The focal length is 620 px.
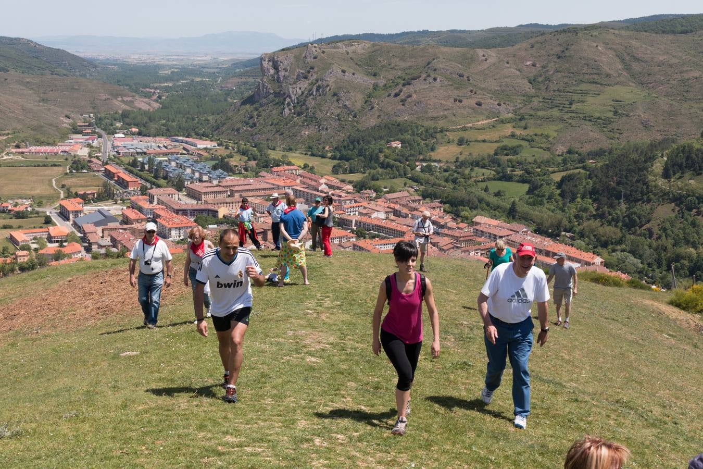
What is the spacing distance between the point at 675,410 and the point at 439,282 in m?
9.76

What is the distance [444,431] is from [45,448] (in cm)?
480

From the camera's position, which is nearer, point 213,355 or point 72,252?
point 213,355

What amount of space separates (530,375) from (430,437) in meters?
4.43

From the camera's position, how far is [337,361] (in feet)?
35.7

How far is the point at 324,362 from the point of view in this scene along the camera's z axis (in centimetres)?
1080

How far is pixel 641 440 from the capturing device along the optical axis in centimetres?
904

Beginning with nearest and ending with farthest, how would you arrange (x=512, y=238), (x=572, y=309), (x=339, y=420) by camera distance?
(x=339, y=420) < (x=572, y=309) < (x=512, y=238)

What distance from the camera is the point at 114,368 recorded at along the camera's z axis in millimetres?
10719

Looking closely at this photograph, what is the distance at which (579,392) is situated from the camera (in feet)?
36.4

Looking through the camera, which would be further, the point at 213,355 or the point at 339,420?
the point at 213,355

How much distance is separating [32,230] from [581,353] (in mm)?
80326

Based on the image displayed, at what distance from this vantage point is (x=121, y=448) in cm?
682

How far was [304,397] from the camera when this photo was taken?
352 inches

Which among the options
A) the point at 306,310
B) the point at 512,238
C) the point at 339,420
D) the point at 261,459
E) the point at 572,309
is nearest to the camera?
the point at 261,459

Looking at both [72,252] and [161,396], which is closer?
[161,396]

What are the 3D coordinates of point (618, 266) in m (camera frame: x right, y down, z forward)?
(30.73, 3.63, 71.25)

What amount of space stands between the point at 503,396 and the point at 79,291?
46.4ft

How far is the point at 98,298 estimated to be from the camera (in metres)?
18.0

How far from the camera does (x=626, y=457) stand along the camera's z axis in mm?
4188

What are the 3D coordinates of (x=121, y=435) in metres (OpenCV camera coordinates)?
(-2.68, 2.34, 7.18)

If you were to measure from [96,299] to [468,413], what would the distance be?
12917 mm

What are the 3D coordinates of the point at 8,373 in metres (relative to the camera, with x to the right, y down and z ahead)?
(-6.77, 2.74, 12.19)
